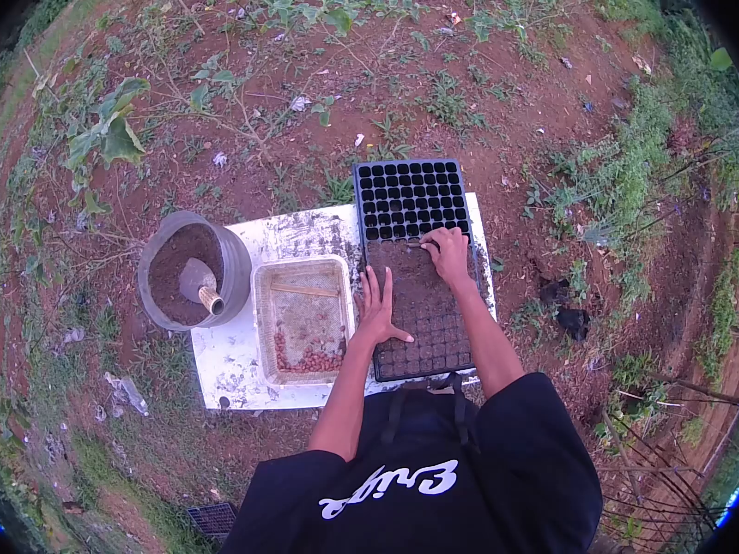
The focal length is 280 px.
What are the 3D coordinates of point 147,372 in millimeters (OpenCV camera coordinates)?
(-1474, 637, 1383)

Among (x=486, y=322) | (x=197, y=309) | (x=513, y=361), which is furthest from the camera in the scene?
(x=197, y=309)

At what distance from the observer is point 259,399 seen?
2.183ft

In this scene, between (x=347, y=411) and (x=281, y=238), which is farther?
(x=281, y=238)

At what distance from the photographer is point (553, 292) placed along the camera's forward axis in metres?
1.266

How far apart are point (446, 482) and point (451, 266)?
0.416 meters

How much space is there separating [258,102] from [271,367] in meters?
1.675

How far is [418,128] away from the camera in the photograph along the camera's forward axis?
4.721ft

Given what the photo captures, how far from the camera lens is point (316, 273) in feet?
2.249

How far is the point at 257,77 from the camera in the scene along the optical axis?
4.766 ft

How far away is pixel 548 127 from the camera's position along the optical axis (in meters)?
1.547

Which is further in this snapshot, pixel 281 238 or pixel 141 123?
pixel 141 123

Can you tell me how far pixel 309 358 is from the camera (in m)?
0.663

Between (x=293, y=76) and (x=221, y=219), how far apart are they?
42.19 inches

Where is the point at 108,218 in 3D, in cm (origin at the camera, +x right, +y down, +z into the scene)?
(-188.7, -43.5, 136.4)

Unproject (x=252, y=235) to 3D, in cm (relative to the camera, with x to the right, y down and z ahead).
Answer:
(-30.5, -10.9, 69.3)

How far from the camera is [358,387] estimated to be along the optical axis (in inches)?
17.85

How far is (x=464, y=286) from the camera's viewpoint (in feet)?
1.766

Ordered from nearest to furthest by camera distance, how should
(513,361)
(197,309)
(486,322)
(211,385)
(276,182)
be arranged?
1. (513,361)
2. (486,322)
3. (197,309)
4. (211,385)
5. (276,182)

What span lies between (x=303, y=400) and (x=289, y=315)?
22.2 cm

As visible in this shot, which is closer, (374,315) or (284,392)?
(374,315)

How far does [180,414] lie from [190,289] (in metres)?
1.475

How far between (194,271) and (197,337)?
0.752 feet
